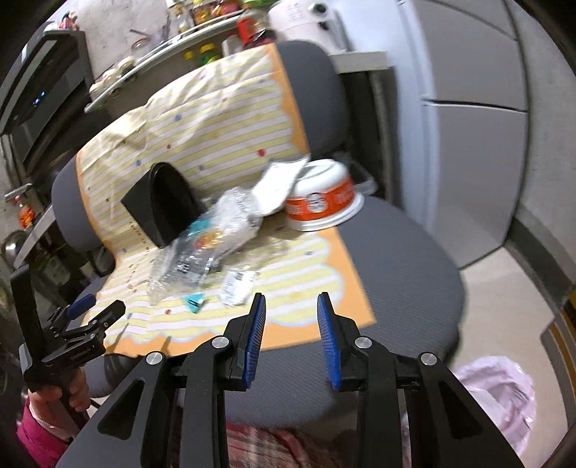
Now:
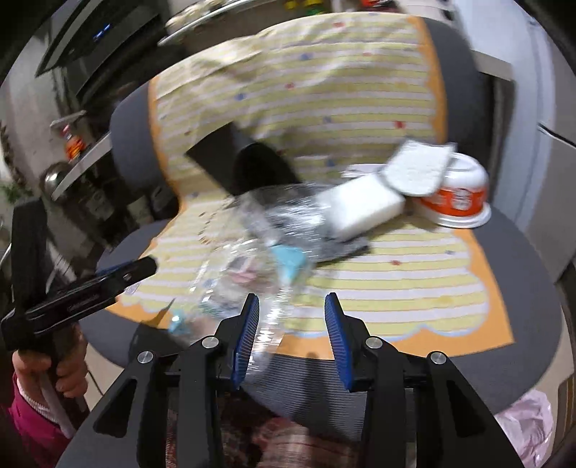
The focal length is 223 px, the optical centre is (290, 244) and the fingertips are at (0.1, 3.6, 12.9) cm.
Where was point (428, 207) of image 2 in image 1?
[292, 219]
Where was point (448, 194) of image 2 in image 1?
[302, 202]
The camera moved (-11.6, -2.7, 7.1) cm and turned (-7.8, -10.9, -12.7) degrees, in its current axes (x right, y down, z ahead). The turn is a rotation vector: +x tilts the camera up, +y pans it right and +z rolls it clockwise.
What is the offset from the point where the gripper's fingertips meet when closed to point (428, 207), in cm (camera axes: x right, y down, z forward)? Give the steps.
In image 1: (292, 219)
Lens distortion: too large to triangulate
Depth by eye ≈ 27.8 cm
Right of the camera ≈ 20.3 cm
Down from the camera ≈ -5.5 cm
From the fingertips = (right, down, depth) - fingertips = (20.3, -5.5, 27.8) - (0.1, 3.6, 12.9) = (20.2, -9.1, 14.9) cm
Would the fingertips close on that exact spot? no
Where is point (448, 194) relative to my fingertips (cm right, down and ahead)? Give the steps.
In image 1: (302, 202)
Lens distortion: too large to triangulate
Depth by eye ≈ 24.1 cm
Right of the camera ≈ 21.5 cm
Down from the camera ≈ -6.8 cm
From the fingertips = (right, down, depth) - fingertips = (21.5, -6.8, 24.1) - (0.1, 3.6, 12.9) = (21.4, -10.4, 11.2) cm
Would the fingertips close on that exact spot? no
